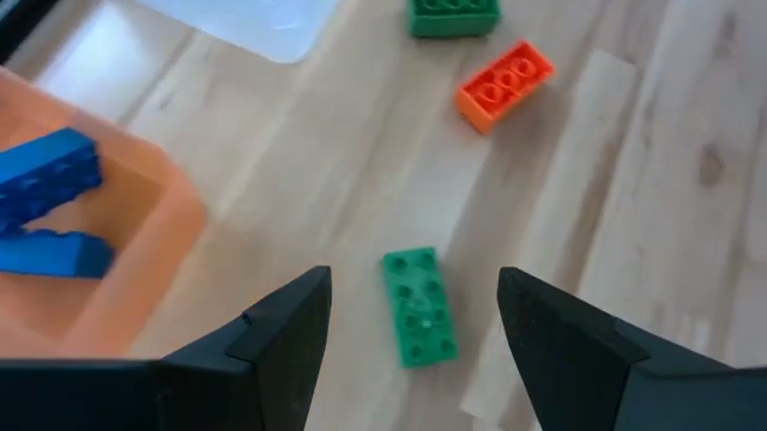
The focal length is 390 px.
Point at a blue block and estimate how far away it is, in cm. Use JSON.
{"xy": [49, 167], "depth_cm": 19.9}
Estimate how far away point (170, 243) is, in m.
0.206
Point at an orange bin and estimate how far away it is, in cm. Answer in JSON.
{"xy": [67, 316], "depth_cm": 22.0}
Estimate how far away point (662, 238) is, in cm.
25.8
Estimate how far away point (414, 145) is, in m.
0.262
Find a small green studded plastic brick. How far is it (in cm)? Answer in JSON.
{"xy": [411, 265], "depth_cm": 22.2}
